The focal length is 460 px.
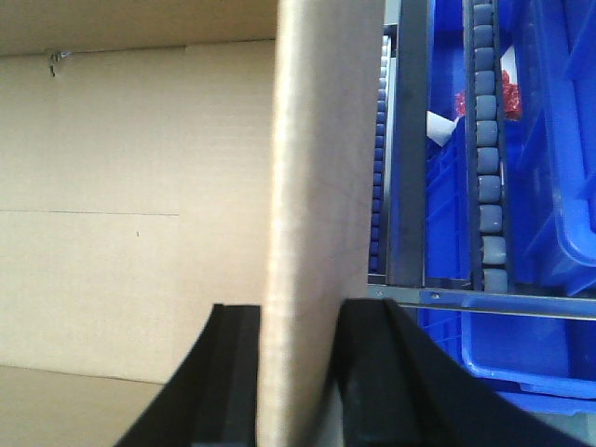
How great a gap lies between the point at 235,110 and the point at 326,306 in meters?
0.266

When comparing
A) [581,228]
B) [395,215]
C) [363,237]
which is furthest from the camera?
[395,215]

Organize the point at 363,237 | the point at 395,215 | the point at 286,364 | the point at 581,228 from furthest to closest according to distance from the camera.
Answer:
1. the point at 395,215
2. the point at 581,228
3. the point at 363,237
4. the point at 286,364

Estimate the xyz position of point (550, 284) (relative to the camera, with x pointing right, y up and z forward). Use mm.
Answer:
(211, -66, 399)

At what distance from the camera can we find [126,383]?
34.1cm

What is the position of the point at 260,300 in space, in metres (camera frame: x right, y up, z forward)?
(-0.027, -0.065, 0.321)

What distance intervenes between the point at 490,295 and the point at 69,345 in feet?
1.179

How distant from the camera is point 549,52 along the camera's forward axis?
14.78 inches

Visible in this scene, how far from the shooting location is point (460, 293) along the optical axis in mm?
431

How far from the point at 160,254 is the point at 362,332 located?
0.274m

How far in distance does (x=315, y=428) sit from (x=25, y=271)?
357 millimetres

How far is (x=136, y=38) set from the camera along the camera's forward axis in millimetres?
343

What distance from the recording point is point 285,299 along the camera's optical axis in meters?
0.078

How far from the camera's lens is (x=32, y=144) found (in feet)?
1.253

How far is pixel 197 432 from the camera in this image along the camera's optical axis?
0.069 m

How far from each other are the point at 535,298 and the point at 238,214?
11.06 inches

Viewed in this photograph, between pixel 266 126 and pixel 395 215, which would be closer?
pixel 266 126

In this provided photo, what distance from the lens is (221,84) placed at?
1.122 feet

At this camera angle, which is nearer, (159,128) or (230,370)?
(230,370)

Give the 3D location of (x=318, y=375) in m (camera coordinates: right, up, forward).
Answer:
(0.004, -0.033, 0.090)

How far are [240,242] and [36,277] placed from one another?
172 millimetres

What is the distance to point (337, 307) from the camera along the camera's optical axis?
0.104 metres

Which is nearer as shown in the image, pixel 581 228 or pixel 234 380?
pixel 234 380
